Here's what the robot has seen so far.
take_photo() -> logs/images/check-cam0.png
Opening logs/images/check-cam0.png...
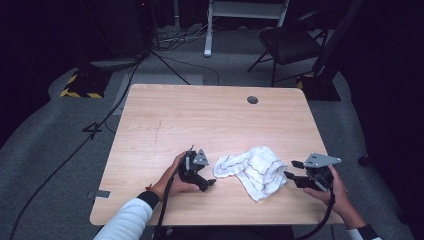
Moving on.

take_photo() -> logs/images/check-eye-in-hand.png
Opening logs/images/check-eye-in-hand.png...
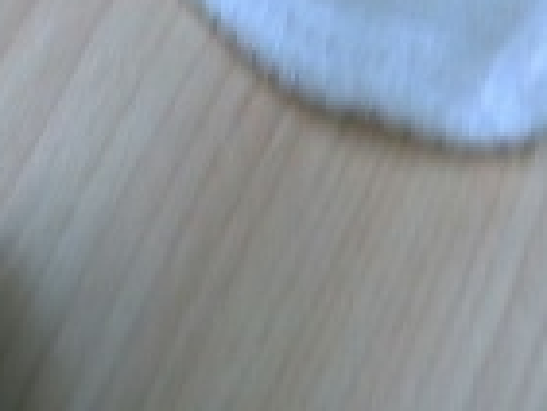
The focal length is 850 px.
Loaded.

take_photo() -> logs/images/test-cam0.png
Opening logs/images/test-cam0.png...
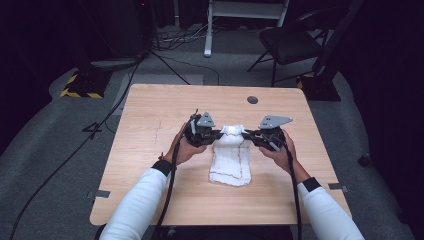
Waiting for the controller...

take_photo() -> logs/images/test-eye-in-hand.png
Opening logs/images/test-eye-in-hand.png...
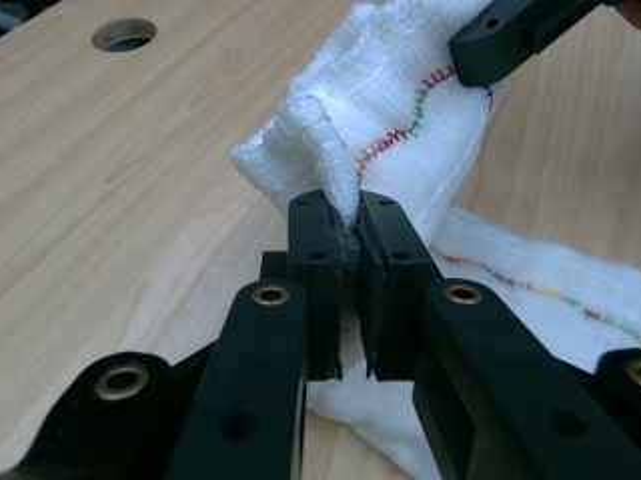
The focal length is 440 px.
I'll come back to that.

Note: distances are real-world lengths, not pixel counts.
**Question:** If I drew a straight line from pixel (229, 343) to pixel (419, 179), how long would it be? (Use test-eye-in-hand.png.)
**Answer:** roughly 8.2 cm

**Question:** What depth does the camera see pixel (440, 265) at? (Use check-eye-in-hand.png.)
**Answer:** About 10.3 cm.

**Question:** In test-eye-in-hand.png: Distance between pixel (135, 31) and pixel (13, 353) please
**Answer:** roughly 27.1 cm

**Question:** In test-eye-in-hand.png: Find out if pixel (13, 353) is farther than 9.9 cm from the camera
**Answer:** yes

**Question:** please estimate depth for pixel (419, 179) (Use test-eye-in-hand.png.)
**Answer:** Somewhere near 12.6 cm.

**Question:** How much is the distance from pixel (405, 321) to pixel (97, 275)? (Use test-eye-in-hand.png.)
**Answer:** My estimate is 18.1 cm.

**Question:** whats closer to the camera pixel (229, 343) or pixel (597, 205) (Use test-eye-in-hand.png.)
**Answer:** Pixel (229, 343), by the look of it.

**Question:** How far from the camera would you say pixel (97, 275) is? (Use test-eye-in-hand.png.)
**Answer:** 21.1 cm.

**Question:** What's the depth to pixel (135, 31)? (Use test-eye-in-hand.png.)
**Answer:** The depth is 34.6 cm.

